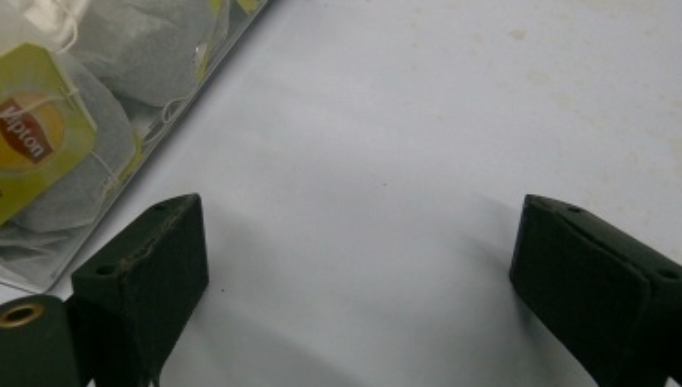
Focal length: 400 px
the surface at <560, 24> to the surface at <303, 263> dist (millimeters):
131
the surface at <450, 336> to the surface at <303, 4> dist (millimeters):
127
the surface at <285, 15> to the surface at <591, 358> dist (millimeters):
140
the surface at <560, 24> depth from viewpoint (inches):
6.0
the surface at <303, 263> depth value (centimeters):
10.6
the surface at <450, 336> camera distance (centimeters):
9.8
